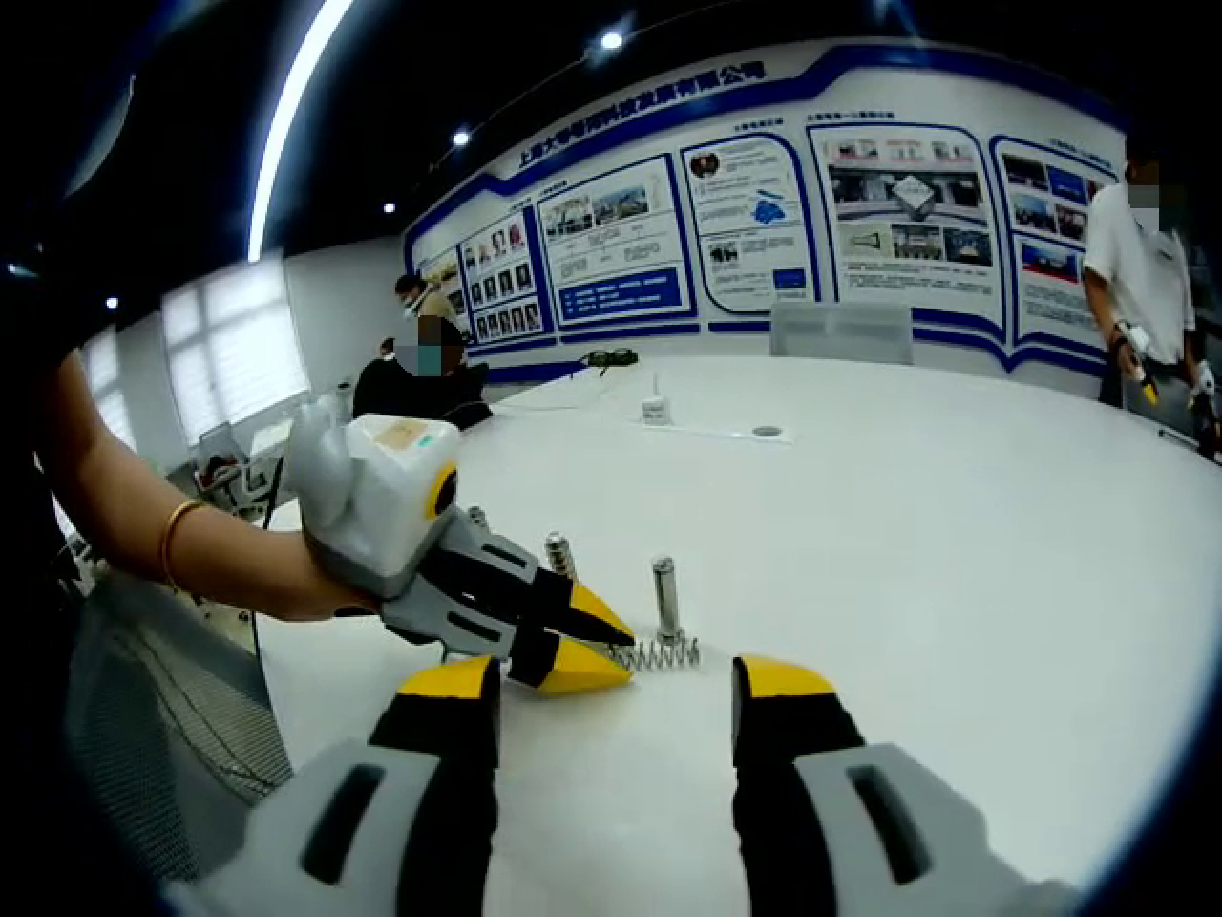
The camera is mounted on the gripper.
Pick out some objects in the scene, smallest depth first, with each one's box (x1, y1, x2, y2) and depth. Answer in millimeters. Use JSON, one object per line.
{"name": "silver metal cylinder", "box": [653, 556, 684, 642], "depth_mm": 221}
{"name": "silver metal cylinder", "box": [544, 531, 577, 581], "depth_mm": 247}
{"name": "white chair", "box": [771, 302, 913, 365], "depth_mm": 923}

